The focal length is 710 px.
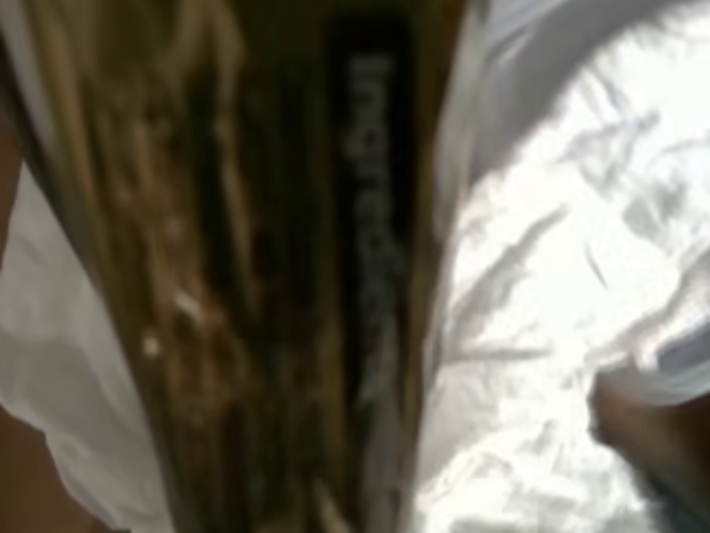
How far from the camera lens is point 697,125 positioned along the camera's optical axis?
0.32 m

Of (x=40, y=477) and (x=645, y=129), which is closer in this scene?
(x=645, y=129)

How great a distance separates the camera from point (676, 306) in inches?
12.74

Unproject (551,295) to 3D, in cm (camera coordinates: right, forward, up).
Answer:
(8.4, 31.8, -1.3)

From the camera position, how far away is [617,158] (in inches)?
12.53

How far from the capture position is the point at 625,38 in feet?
1.07

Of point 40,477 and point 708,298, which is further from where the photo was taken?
point 40,477

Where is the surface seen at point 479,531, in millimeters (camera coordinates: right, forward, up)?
(53, 315, -114)

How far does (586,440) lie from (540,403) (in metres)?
0.03

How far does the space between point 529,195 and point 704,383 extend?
0.371 feet

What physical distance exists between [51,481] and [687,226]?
36.0 centimetres

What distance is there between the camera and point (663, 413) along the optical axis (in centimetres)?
33.2

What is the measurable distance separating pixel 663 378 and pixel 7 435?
0.36m

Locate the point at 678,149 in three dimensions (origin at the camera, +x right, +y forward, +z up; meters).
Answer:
(0.138, 0.316, 0.050)

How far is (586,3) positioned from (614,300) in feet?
0.46

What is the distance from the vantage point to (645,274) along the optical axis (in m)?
0.32

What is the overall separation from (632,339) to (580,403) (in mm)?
36

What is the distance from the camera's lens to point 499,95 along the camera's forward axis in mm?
345

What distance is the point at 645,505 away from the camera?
0.32m

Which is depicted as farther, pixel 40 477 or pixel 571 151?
pixel 40 477

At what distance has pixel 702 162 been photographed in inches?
12.44
